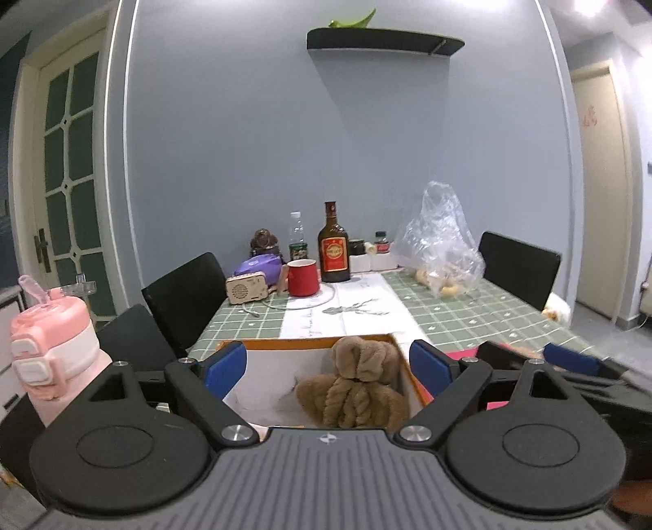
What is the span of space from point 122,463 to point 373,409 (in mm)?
287

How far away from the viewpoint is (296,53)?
0.915m

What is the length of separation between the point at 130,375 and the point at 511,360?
0.604 feet

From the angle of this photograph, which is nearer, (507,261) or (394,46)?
(507,261)

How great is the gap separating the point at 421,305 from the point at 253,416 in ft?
1.627

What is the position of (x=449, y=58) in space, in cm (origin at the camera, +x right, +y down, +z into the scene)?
(50.1, -87.2, 94.5)

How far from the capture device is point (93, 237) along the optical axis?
3.741 feet

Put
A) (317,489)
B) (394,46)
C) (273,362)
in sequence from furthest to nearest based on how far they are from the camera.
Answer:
(394,46) > (273,362) > (317,489)

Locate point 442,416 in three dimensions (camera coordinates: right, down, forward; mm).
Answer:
(29, 36, 67)

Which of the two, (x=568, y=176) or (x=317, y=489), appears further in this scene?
(x=568, y=176)

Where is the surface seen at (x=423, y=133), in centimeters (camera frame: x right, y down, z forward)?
(36.6, -52.5, 102.7)

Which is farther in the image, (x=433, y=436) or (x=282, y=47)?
(x=282, y=47)

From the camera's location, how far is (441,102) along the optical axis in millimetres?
996

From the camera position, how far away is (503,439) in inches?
2.03

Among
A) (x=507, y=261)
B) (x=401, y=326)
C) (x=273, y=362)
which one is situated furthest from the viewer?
(x=507, y=261)

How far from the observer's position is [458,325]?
1.951ft

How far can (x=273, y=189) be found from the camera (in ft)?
3.428

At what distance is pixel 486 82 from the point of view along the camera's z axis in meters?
0.975

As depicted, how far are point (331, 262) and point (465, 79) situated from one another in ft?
3.085

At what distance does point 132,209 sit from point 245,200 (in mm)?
485

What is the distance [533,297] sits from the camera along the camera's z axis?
0.664 metres

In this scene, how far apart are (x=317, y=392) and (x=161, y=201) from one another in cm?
101.8

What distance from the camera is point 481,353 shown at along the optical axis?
16.5cm
